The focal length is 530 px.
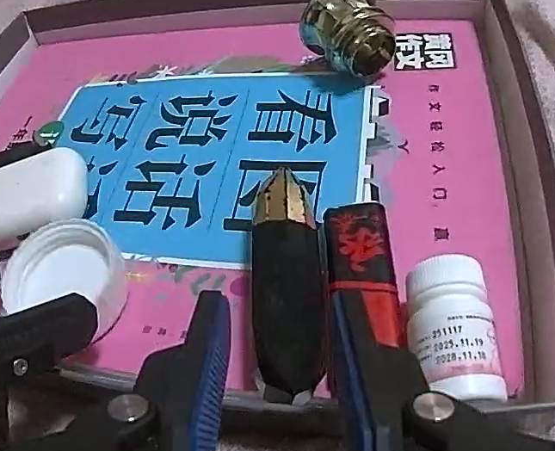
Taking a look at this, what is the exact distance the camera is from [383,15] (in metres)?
0.227

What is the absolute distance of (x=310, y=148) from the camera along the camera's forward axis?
0.229 m

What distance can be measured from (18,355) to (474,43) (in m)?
0.249

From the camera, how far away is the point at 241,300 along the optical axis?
189 millimetres

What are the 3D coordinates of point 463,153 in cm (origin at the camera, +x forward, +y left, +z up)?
(21.1, -7.8, 2.9)

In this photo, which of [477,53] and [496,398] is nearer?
[496,398]

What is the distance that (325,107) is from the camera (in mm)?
243

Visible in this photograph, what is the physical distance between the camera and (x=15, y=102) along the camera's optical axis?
29.3cm

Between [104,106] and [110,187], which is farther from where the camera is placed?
[104,106]

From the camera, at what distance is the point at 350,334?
10.5 centimetres

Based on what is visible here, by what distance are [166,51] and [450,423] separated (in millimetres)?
274

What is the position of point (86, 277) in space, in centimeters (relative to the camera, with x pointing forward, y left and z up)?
(19.4, 7.3, -2.1)

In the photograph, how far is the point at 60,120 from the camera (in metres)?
0.275

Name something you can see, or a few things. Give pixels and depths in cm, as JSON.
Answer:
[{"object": "dark pointed tube", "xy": [288, 301], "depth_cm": 16.3}]

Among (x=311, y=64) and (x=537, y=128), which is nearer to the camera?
(x=537, y=128)

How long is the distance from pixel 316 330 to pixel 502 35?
6.71 inches

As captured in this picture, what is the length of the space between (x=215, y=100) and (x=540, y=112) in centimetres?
15.5

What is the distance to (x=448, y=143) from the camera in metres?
0.216
